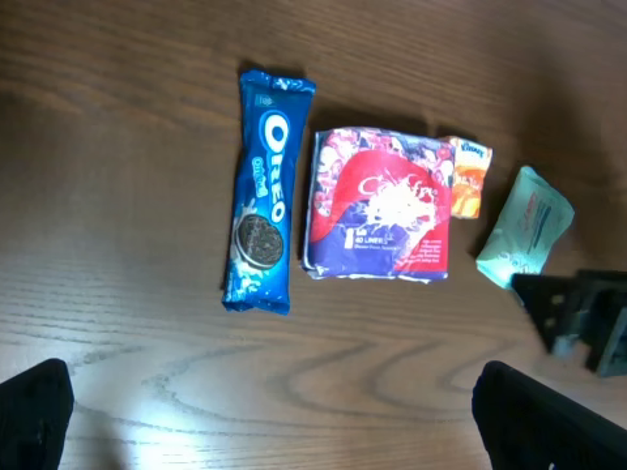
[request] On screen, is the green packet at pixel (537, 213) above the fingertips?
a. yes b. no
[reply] a
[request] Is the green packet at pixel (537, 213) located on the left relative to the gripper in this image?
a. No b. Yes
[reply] a
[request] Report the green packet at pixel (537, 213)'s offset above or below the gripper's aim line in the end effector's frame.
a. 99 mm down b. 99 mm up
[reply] a
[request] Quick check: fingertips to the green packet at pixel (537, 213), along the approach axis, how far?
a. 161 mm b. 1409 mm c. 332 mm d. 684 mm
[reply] c
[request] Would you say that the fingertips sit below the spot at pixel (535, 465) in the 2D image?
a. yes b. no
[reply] b
